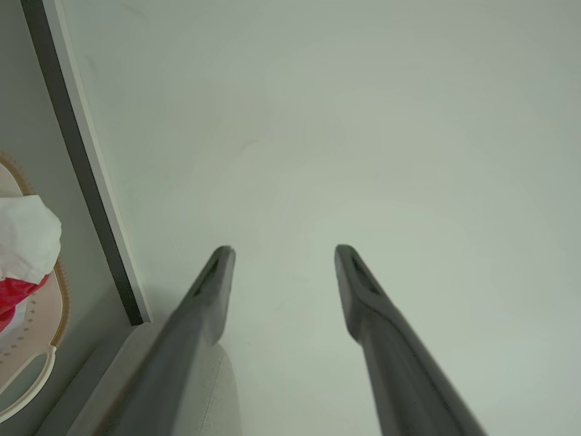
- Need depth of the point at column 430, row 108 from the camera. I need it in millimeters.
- The depth is 515 mm.
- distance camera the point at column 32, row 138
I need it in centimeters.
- Looks like 50.4 cm.
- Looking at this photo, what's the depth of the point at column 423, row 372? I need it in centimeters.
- Around 6.1 cm.
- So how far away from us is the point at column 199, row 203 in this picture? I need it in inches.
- Roughly 24.9 in from the viewpoint.
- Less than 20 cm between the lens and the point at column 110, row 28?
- No
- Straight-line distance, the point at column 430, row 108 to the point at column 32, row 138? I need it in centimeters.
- Just about 70.4 cm.
